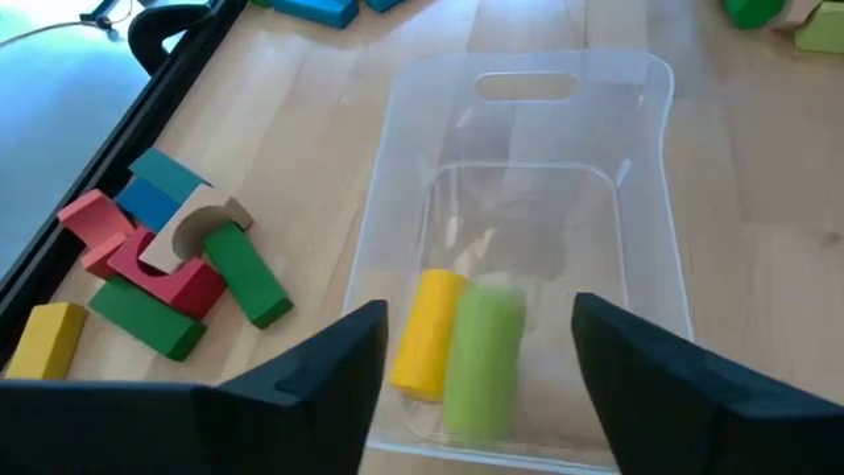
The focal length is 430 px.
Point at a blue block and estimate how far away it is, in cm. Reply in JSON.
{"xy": [141, 199], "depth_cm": 30.3}
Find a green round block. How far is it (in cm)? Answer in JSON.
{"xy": [482, 374], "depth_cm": 19.5}
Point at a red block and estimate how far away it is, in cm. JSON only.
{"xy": [189, 289], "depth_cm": 24.8}
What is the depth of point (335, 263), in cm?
27.2
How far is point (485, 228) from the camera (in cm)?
27.0
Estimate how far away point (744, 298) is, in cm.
22.7
